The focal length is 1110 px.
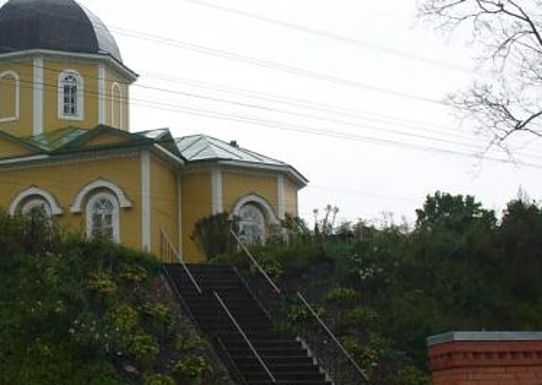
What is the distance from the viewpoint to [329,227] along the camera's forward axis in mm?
25405

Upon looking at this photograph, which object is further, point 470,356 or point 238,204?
point 238,204

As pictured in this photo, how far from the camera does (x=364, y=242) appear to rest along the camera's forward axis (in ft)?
77.3

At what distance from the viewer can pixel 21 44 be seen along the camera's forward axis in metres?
30.9

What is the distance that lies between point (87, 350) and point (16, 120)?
15.2 meters

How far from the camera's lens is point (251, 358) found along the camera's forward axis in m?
18.2

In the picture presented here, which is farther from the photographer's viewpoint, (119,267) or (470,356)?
(119,267)

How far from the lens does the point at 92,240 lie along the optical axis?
823 inches

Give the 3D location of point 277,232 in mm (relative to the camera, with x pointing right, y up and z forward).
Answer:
(155, -1000, 28033)

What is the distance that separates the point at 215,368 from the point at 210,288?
390cm

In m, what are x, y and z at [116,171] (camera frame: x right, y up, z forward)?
(-3.86, 0.53, 27.66)

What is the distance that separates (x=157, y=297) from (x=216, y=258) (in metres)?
4.23

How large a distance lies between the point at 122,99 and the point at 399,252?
12375 mm

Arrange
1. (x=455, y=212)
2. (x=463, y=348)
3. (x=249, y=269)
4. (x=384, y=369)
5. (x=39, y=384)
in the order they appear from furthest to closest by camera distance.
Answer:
(x=455, y=212) > (x=249, y=269) > (x=384, y=369) > (x=39, y=384) > (x=463, y=348)

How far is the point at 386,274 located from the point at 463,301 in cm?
158

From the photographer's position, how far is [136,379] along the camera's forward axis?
53.9ft

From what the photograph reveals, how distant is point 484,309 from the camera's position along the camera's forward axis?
72.0 feet

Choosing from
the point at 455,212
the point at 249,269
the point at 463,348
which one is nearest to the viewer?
the point at 463,348

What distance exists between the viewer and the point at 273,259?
23161 millimetres

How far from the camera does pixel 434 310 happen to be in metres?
21.2

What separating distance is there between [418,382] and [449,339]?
7633 mm

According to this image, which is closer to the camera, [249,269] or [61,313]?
[61,313]

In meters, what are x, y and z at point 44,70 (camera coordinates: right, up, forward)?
(-6.34, 3.44, 30.78)
